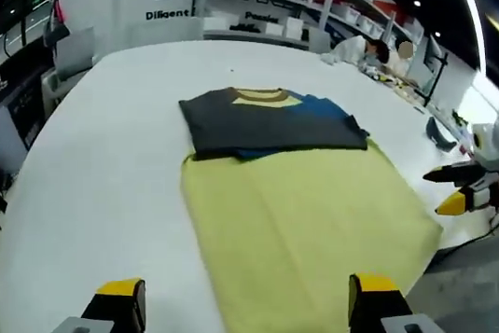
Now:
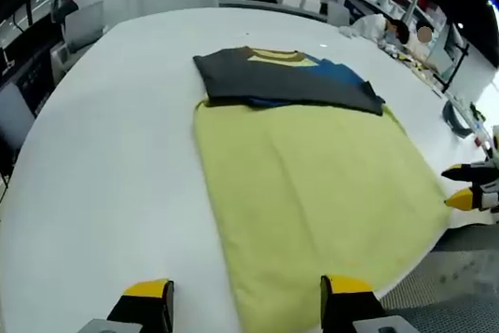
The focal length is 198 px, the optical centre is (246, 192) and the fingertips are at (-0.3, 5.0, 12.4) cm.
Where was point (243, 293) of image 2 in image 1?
out of view
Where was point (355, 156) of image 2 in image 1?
[342, 200]
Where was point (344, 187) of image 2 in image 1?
[332, 235]
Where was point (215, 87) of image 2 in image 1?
[202, 138]
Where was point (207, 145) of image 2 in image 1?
[197, 205]
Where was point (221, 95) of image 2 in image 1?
[208, 148]
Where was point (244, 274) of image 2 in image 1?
[242, 329]
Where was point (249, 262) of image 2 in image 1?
[246, 318]
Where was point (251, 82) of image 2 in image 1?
[237, 131]
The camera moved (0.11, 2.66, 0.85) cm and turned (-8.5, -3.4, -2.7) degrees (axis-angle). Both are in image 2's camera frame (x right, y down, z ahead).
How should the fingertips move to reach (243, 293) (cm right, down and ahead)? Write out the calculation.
Match in image 1: out of view, so can't triangulate
Depth ≈ 12.7 cm
Right of the camera ≈ -0.2 cm
Down from the camera ≈ 7.2 cm
Offset = (right, down, depth) - fingertips = (-0.2, 7.2, 12.7) - (-0.3, 5.0, 12.4) = (0.1, 2.2, 0.3) cm
Would closing now pinch that exact spot? no
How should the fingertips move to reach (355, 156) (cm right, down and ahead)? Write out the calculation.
Match in image 1: (342, 200)
Lens distortion: too large to triangulate
Depth ≈ 21.0 cm
Right of the camera ≈ 13.2 cm
Down from the camera ≈ -4.3 cm
Offset = (right, down, depth) - fingertips = (13.2, -4.3, 21.0) - (-0.3, 5.0, 12.4) = (13.5, -9.3, 8.6) cm
Would closing now pinch that exact spot? no
